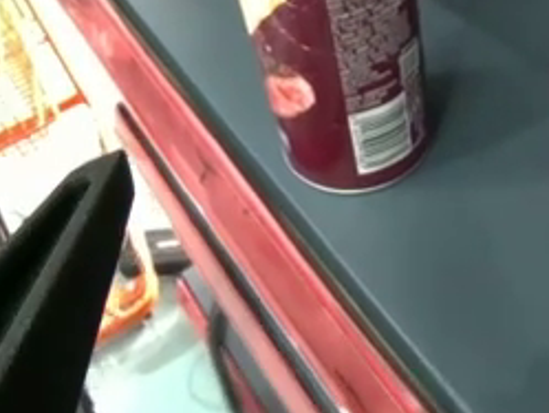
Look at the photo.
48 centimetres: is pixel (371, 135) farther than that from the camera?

no

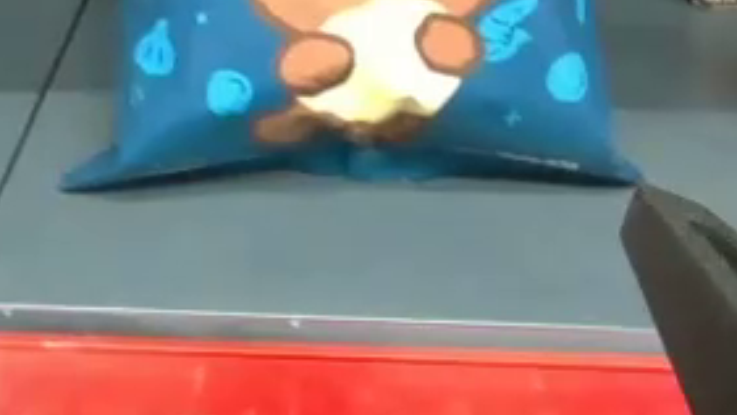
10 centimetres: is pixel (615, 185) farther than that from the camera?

yes

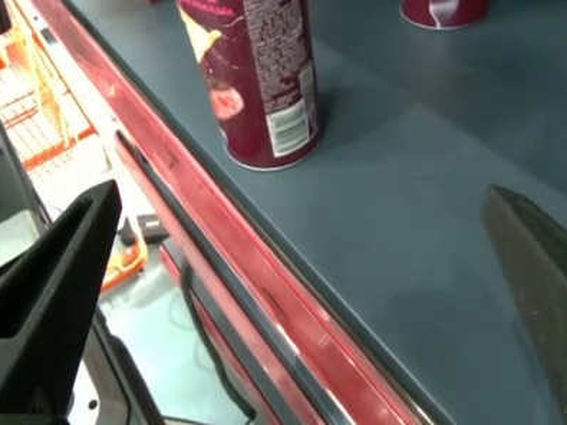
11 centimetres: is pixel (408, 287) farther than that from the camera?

yes

